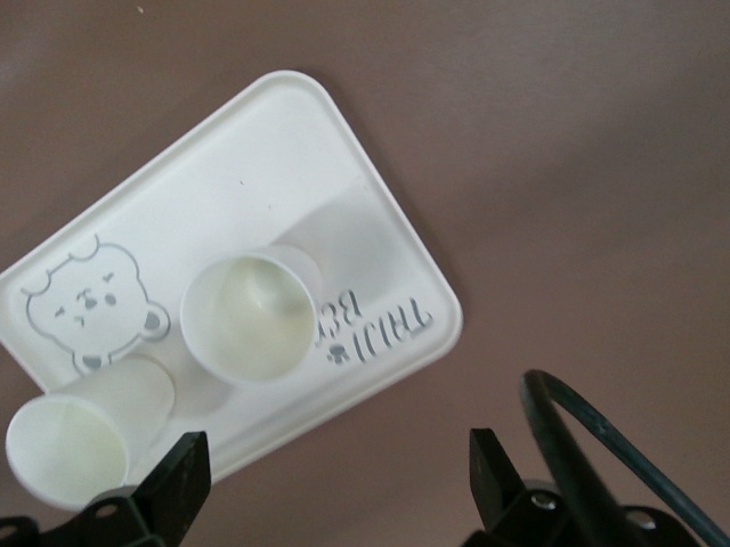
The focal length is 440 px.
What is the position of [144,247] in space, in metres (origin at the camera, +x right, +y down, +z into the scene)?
(-0.162, -0.020, 0.319)

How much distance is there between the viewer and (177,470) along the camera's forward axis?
4.92 inches

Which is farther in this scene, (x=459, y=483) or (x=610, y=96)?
(x=459, y=483)

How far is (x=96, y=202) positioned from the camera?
30.6 cm

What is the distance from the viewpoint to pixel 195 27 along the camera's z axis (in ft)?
0.930

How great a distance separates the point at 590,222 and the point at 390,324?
6.04 inches

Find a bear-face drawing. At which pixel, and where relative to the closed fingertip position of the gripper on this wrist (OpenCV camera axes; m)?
(86, 302), offset (-0.203, -0.039, 0.169)

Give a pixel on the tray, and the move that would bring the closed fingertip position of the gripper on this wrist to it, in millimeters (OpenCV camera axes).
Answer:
(264, 127), offset (-58, -158, 128)

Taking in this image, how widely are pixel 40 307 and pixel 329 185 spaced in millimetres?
244

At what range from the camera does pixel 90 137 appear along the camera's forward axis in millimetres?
304

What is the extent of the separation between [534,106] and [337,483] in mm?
318

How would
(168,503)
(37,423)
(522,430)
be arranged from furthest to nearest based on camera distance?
(522,430), (37,423), (168,503)

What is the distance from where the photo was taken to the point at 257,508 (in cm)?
36.9

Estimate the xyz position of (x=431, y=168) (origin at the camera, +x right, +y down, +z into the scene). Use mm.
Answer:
(43, -72, 295)

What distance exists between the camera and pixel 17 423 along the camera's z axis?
0.871 feet

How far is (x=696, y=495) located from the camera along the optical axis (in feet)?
1.115

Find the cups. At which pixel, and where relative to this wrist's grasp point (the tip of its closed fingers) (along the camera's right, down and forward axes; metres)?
(249, 315), offset (-0.074, -0.031, 0.151)

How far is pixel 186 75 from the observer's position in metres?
0.291

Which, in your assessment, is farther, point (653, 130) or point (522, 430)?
point (522, 430)

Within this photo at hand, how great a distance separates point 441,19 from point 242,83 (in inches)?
5.29
